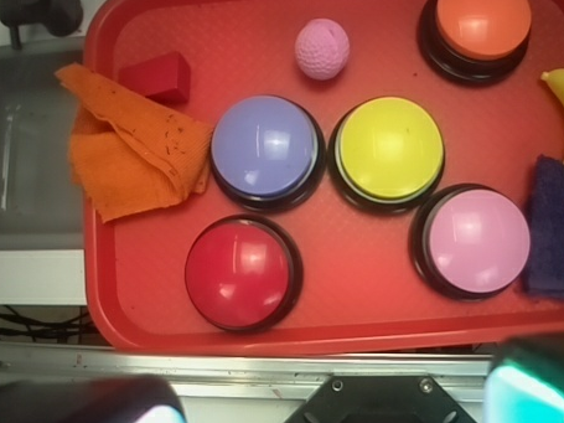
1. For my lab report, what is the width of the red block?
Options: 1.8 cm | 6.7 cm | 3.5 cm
3.5 cm
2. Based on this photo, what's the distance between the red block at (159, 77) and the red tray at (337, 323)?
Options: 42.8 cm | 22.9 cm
22.9 cm
